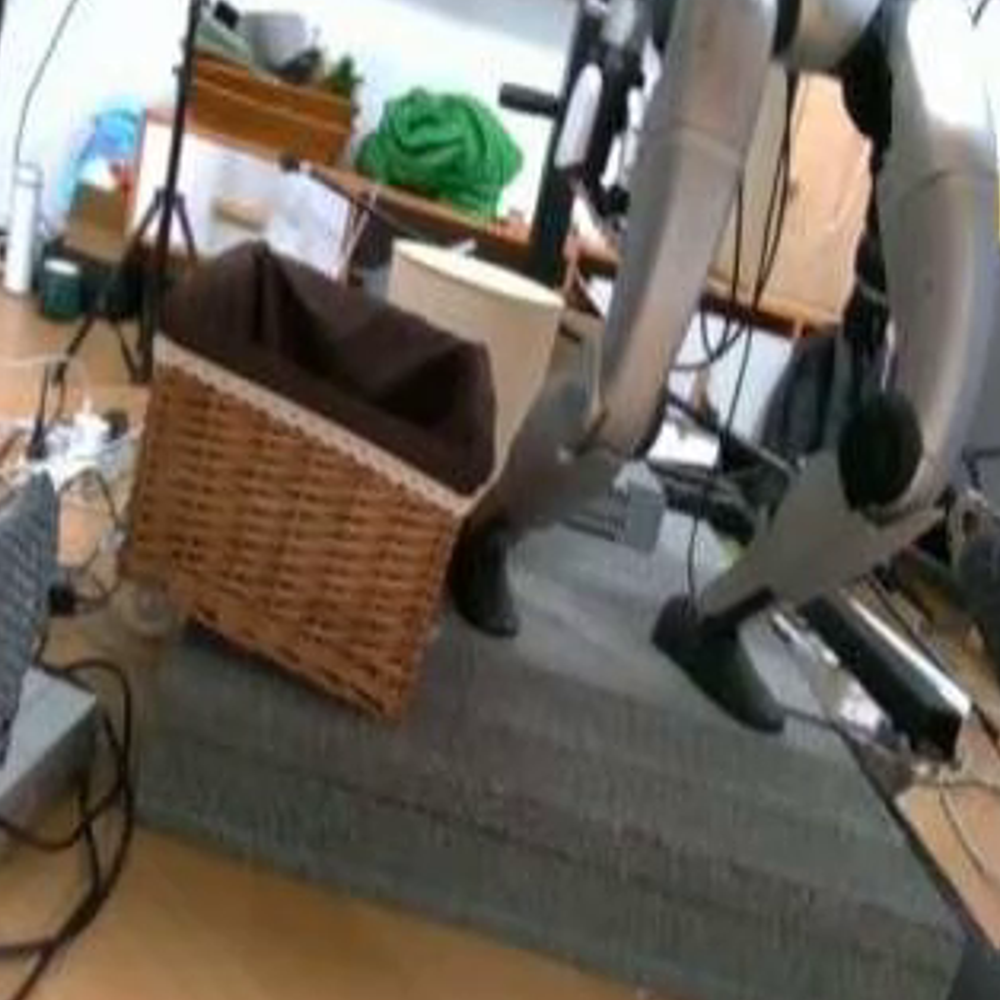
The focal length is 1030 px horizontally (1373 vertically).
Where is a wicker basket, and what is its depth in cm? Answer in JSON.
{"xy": [297, 539], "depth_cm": 93.2}
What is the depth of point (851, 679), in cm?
143.8
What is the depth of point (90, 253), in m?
2.28
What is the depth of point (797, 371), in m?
2.23
